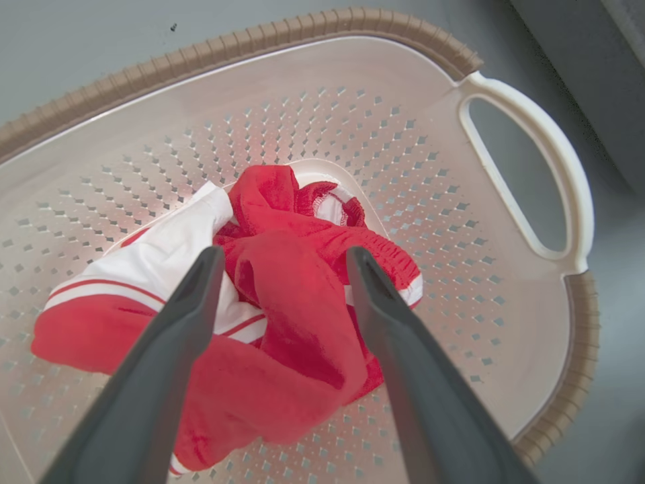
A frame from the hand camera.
(1) Nearer to camera: the surface at (23, 18), or the basket at (460, 221)?
Solution: basket at (460, 221)
(2) What distance separates the surface at (360, 431) from the camera in mm? Leave out the unit.
Solution: 199
(3) Between the surface at (316, 338) and the basket at (460, 221), what's the distance in mm? Leave out the unit.
Solution: 136
(4) Guess how far the surface at (623, 320) is from the lens. [mm] Leave out the unit.
Solution: 357
(5) camera to the surface at (316, 338) distance pls
[mm] Leave out the unit.
Solution: 141
